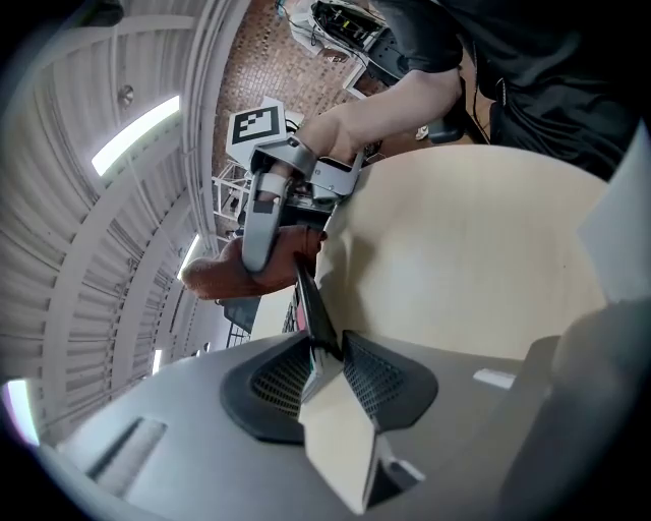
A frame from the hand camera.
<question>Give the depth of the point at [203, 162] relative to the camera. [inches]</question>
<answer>roughly 87.8 inches</answer>
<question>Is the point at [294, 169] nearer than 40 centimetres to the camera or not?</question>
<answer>yes</answer>
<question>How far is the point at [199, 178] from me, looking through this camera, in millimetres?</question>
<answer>roughly 2542 millimetres</answer>
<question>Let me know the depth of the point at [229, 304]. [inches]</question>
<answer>roughly 44.9 inches</answer>
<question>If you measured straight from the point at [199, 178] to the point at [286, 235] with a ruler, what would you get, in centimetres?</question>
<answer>roughly 391.8 centimetres</answer>
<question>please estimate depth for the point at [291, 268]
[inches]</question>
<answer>roughly 6.0 inches</answer>
